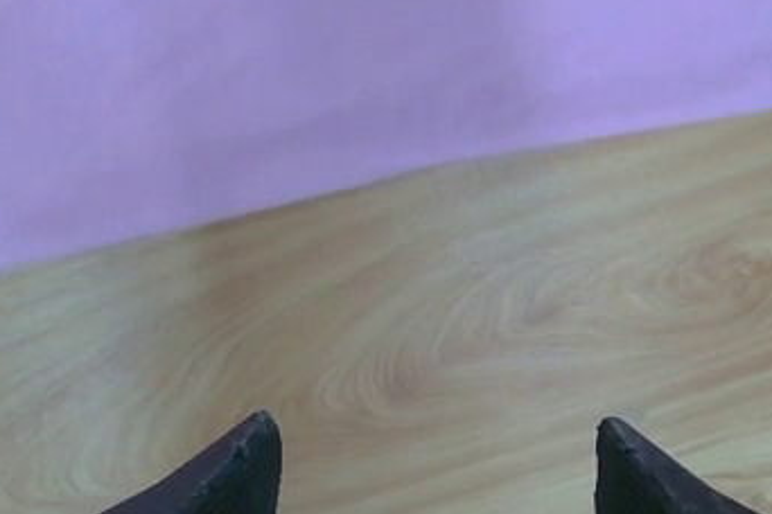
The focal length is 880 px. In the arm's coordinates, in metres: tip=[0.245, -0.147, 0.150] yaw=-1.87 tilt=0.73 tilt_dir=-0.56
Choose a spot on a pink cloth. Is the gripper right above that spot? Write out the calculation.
Pink cloth: at (53, 12)
Going straight down, the gripper lands at: (339, 314)
Gap right in the picture ≈ -0.081 m
Gap up in the picture ≈ 0.090 m
Picture right, in the arm's axes = (cos(yaw), sin(yaw)) = (cos(-1.87), sin(-1.87)) = (-0.295, -0.956)
Picture up, in the arm's axes = (-sin(yaw), cos(yaw)) = (0.956, -0.295)
Move = gap right × picture right + gap up × picture up = -0.081 × (-0.295, -0.956) + 0.090 × (0.956, -0.295) = (0.110, 0.051) m
Goal = tip + move = (0.245, -0.147) + (0.110, 0.051) = (0.355, -0.096) m
Distance to move = √(0.110² + 0.051²) = 0.121 m
Lined up (within 0.02 m)? 0.121 ≥ 0.02, so no
